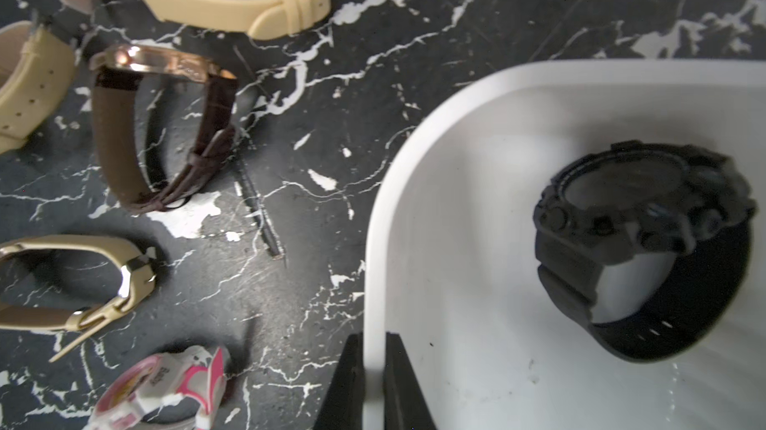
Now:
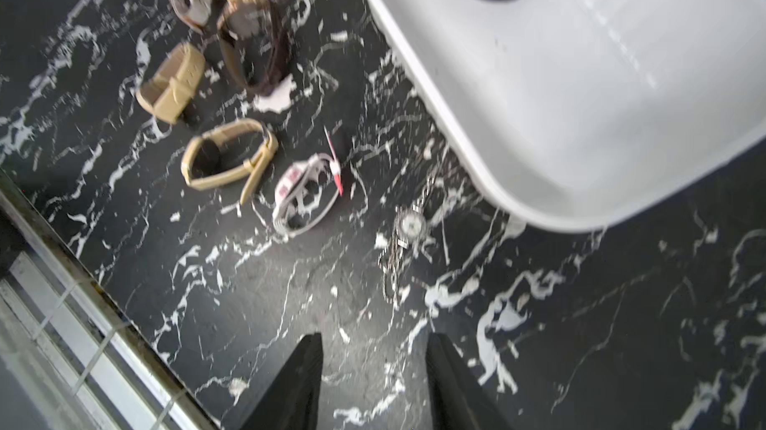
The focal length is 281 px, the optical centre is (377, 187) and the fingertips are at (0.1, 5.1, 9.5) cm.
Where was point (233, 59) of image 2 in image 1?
[114, 126]
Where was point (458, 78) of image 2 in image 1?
[445, 371]
